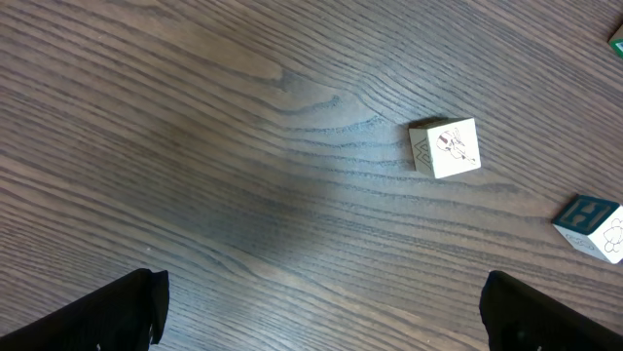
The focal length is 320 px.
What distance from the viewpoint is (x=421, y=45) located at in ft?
0.68

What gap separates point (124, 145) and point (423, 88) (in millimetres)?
199

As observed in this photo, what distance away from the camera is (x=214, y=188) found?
0.686 ft

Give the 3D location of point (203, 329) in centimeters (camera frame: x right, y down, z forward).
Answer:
(-7.7, 10.8, 22.3)

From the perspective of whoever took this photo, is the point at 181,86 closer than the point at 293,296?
Yes

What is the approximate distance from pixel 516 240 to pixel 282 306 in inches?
7.12

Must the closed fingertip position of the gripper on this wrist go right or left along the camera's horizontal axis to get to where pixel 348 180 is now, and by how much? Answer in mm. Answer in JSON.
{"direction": "right", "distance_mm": 25}

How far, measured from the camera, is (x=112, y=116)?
196 mm

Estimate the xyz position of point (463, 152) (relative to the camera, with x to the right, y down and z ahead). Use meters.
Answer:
(0.091, -0.014, 0.190)

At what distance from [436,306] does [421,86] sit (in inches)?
6.40

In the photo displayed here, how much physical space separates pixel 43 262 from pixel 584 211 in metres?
0.37

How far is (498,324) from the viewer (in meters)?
0.08

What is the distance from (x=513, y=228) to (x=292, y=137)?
17.7 cm

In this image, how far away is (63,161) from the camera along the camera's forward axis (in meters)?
0.20

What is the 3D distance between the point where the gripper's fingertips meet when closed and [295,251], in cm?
12.8

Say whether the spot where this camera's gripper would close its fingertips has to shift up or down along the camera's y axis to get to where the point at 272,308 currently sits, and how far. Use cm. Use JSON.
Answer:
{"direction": "down", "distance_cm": 6.1}

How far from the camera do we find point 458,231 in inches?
9.08

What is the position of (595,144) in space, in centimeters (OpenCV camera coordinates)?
(20.8, -2.3, 23.0)

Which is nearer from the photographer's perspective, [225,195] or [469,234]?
[225,195]

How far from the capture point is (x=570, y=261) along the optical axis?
24.3 centimetres

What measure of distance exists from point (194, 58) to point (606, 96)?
0.29 metres

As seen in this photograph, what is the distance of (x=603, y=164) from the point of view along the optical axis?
233mm

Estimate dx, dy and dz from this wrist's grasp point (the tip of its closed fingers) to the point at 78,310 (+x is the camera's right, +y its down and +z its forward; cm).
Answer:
(-5.2, -0.3, -2.5)

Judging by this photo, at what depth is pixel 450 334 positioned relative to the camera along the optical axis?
0.24m
